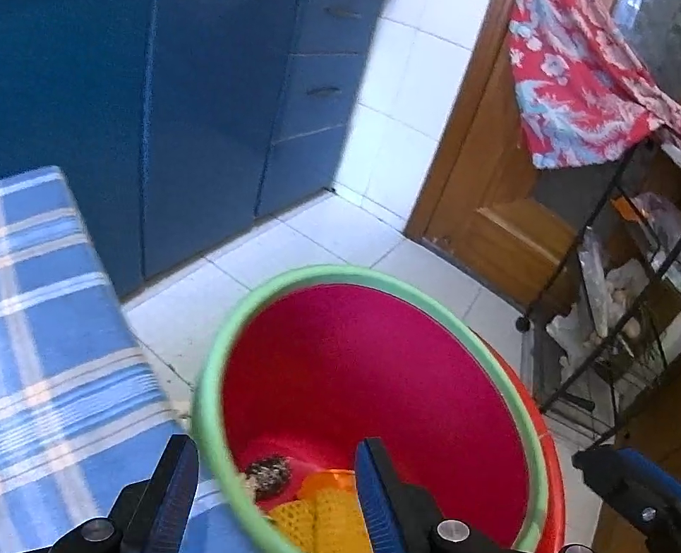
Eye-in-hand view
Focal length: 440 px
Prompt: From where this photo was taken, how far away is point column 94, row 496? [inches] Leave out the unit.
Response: 5.8

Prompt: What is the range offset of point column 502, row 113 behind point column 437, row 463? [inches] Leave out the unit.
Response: 28.1

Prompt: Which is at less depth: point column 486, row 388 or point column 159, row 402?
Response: point column 159, row 402

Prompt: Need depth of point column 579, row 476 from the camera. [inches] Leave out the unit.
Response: 35.3

